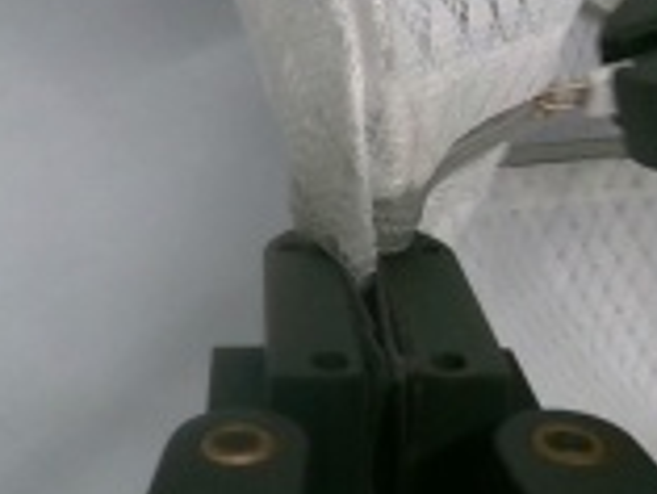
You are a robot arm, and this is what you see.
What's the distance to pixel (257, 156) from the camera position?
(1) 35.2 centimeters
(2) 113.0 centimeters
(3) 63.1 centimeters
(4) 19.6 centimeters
(4) 19.6 centimeters
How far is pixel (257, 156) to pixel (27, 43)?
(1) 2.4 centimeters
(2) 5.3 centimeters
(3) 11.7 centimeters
(2) 5.3 centimeters
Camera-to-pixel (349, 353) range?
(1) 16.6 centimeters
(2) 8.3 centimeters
(2) 8.3 centimeters
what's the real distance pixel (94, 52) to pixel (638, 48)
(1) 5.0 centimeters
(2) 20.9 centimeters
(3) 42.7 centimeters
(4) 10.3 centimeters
(4) 10.3 centimeters
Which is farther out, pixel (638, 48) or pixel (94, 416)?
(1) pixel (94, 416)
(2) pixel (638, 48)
(1) pixel (94, 416)
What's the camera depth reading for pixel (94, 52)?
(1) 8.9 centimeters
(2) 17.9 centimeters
(2) 17.9 centimeters
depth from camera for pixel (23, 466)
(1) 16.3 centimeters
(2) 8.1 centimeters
(1) 16.3 centimeters
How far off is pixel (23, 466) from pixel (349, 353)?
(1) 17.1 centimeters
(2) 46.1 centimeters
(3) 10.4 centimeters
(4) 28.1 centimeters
(3) 10.4 centimeters
